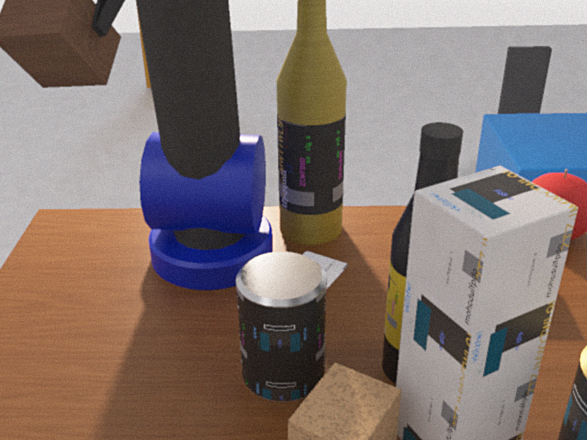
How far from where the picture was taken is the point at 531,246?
1.341 ft

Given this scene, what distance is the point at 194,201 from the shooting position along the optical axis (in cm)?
67.0

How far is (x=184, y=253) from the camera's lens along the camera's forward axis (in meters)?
0.708

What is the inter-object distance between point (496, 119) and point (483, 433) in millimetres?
1770

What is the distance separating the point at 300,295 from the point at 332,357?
0.125 m

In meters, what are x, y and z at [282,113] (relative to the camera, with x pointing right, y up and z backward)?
(-0.012, 0.114, -0.718)

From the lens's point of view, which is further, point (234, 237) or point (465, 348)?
point (234, 237)

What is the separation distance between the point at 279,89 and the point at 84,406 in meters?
0.368

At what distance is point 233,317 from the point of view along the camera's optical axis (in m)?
0.671

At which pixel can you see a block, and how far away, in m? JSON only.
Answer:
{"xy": [55, 35], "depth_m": 0.321}

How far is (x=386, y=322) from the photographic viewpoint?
1.897ft

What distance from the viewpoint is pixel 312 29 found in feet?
2.224

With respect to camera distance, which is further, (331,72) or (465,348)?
(331,72)

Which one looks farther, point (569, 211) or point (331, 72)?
point (331, 72)

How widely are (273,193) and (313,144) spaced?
2.110 meters

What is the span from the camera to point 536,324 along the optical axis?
0.453m

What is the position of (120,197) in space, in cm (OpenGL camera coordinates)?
(-73.1, 9.5, -280.9)

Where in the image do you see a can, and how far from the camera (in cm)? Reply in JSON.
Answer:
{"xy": [282, 325], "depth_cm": 52.5}

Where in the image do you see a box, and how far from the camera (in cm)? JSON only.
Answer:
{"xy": [345, 419], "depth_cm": 47.0}

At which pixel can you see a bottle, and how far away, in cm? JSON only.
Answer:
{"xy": [311, 126], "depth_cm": 70.8}

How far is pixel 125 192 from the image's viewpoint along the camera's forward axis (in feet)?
9.341
